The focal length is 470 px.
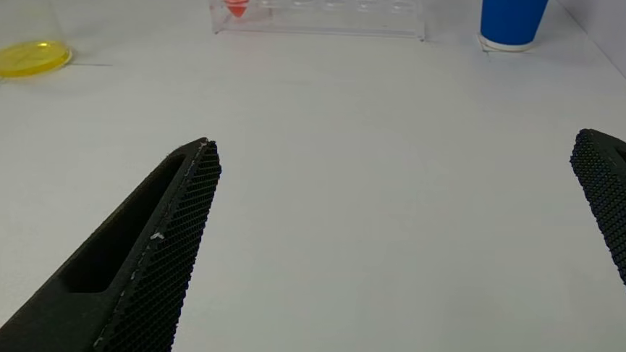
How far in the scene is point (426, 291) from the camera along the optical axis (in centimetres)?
25.5

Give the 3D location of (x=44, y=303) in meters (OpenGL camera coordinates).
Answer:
(-0.042, -0.020, -0.080)

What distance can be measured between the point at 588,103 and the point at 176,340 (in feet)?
1.260

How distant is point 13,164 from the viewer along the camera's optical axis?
358 mm

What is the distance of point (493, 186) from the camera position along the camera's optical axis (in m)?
0.321

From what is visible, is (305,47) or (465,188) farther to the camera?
(305,47)

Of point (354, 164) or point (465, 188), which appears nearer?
point (465, 188)

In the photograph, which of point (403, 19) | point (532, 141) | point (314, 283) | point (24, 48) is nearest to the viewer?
point (314, 283)

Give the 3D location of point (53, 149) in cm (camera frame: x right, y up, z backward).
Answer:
(-19.3, 2.0, -37.1)

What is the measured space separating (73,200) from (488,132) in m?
0.307

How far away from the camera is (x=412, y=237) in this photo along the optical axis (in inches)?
11.32

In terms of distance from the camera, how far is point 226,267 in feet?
0.903

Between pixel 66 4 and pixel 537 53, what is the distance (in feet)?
1.858

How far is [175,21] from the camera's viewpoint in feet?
1.837

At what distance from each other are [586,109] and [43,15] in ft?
1.647

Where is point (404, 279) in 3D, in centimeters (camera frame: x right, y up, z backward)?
(5.2, -5.8, -26.3)

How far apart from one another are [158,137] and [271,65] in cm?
14.4

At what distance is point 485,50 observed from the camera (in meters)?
0.489

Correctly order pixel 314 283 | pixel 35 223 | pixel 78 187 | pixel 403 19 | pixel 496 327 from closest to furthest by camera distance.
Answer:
pixel 496 327, pixel 314 283, pixel 35 223, pixel 78 187, pixel 403 19

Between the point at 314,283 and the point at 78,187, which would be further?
the point at 78,187

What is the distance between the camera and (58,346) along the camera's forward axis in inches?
2.78

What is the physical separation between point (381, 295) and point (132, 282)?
7.55 inches

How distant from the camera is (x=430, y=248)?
0.280 m
